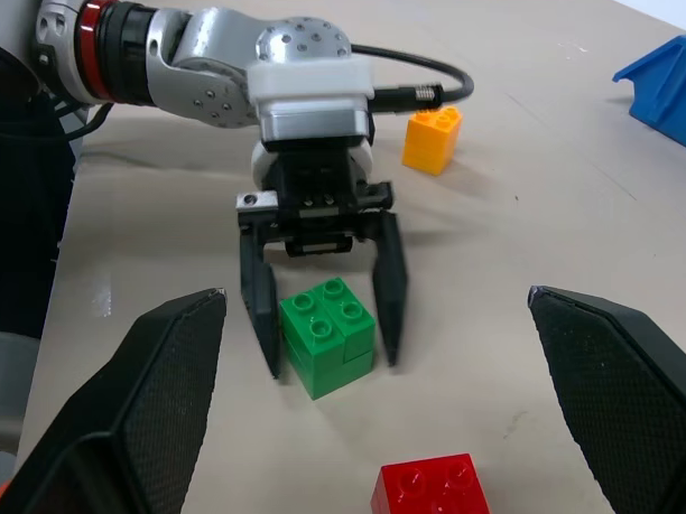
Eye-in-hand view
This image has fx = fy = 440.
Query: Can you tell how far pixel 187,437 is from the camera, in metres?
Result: 0.076 metres
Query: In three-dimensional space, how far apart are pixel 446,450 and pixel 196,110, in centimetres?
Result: 21.0 centimetres
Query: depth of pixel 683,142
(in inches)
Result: 15.1 inches
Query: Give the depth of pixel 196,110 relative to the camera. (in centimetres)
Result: 24.0 centimetres
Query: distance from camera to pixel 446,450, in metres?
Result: 0.179 metres
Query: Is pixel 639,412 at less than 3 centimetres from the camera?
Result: No
